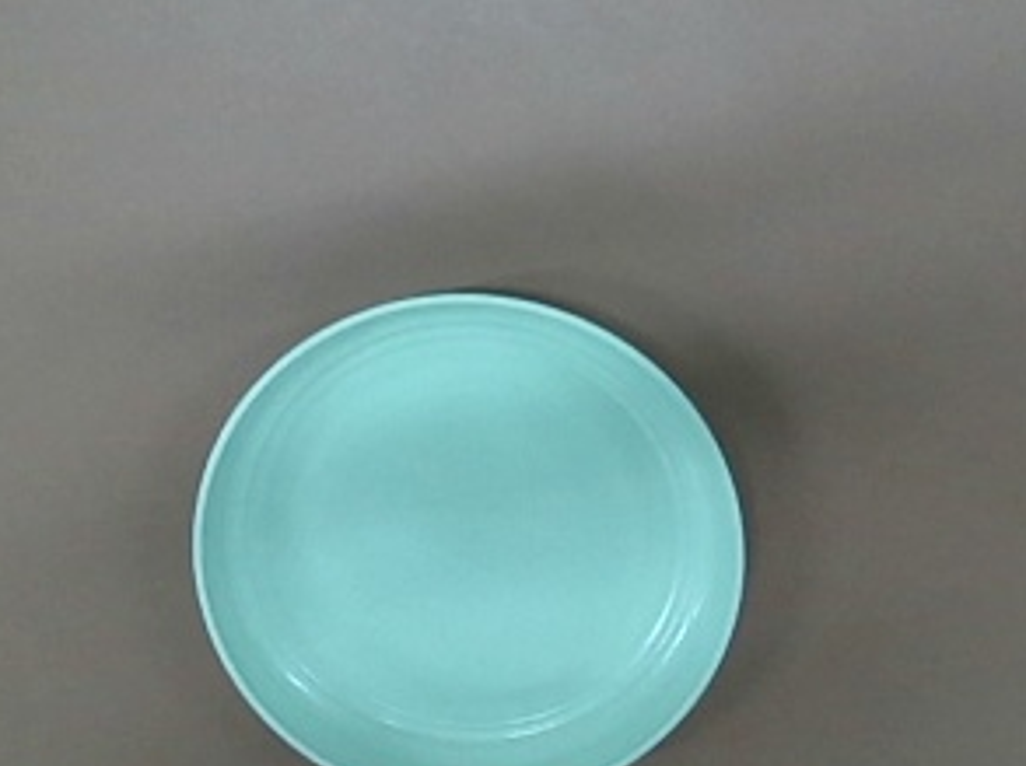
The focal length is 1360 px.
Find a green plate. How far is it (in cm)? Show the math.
Pixel: (467, 543)
Opposite edges: (194, 550), (740, 550)
Apparent span = 740 − 194 = 546 px
Real span ≈ 19.5 cm
Depth = focal length × real span ÷ apparent span = 1360 × 19.5 ÷ 546 = 48.6 cm
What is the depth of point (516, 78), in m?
0.476
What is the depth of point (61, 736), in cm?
53.3
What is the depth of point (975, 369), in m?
0.490
